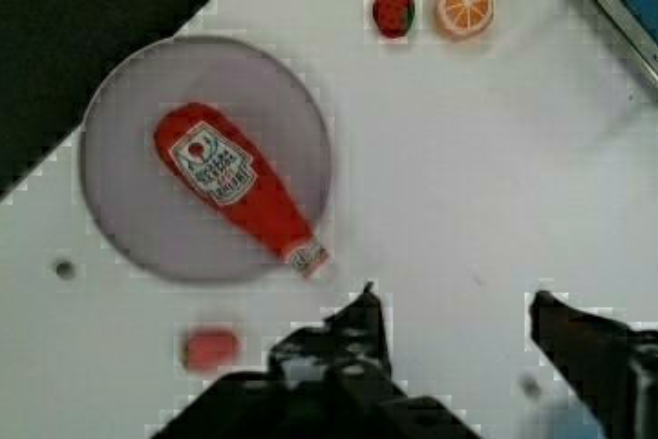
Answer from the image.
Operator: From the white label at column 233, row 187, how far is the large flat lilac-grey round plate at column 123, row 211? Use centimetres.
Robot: Estimated: 11.9 centimetres.
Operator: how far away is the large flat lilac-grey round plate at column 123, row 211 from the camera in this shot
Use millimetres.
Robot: I'd say 551 millimetres.
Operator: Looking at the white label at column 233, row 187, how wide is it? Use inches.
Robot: It's about 2.0 inches across.
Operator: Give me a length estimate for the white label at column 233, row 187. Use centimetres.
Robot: Roughly 7.3 centimetres at its longest.
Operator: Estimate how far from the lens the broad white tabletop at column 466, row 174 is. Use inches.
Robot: Around 22.9 inches.
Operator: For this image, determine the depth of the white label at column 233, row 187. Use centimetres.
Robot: Estimated at 52.0 centimetres.
